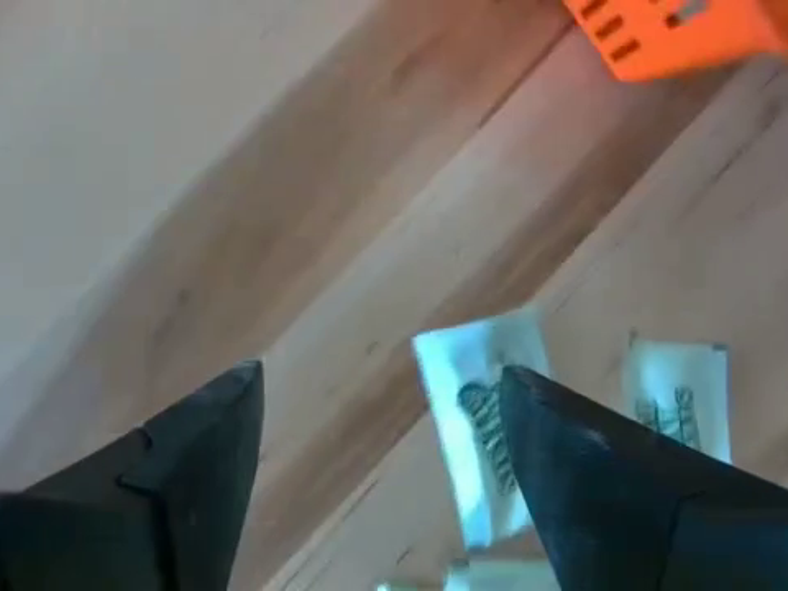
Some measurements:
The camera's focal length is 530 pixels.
<question>To reach the bright-orange plastic bin at (660, 38), which way would the white packet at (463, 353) need to slide across the image, right or left?</question>
<answer>Right</answer>
<question>vertically in the picture, does the white packet go down or up to reach the bright-orange plastic bin at (660, 38)?</question>
<answer>Up</answer>
